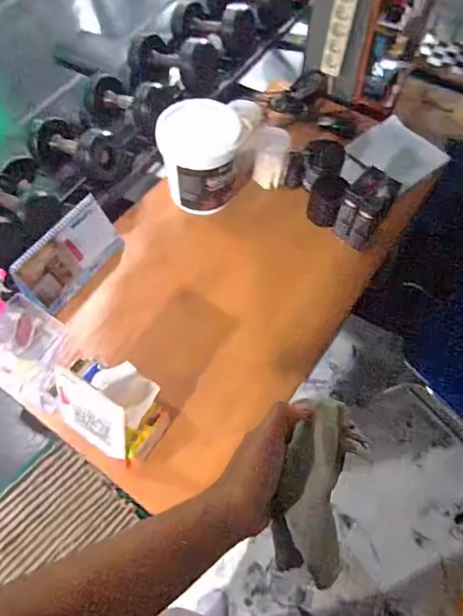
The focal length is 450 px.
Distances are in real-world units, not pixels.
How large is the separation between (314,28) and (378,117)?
37.6 cm

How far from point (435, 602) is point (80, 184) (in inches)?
64.46

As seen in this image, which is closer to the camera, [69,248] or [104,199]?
[69,248]

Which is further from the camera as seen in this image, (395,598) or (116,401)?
(395,598)

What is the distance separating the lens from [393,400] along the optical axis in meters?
1.76

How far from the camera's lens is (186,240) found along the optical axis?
45.71 inches

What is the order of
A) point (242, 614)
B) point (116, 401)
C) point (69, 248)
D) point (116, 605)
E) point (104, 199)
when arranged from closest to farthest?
point (116, 605) → point (116, 401) → point (69, 248) → point (104, 199) → point (242, 614)

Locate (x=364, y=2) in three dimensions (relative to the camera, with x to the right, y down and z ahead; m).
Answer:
(0.378, -0.869, 1.269)

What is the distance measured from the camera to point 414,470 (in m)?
1.65

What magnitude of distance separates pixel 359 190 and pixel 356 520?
49.31 inches

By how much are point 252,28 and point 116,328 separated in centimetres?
122.3

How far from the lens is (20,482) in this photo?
1.64 meters

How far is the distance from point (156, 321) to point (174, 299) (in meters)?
0.07

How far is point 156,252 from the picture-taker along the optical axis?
1.12m

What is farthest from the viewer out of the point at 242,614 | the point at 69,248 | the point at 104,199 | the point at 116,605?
the point at 242,614

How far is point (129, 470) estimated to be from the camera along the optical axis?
33.64 inches

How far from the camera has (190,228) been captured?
118.9cm

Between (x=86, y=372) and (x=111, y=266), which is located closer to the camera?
(x=86, y=372)

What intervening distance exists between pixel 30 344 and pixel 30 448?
1043 millimetres

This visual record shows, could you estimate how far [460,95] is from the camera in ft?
6.78

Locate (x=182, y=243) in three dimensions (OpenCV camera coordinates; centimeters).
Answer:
(-12.5, -16.6, 115.0)

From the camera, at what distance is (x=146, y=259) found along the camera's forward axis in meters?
1.11

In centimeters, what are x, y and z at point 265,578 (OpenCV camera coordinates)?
(11.1, 89.0, 149.4)
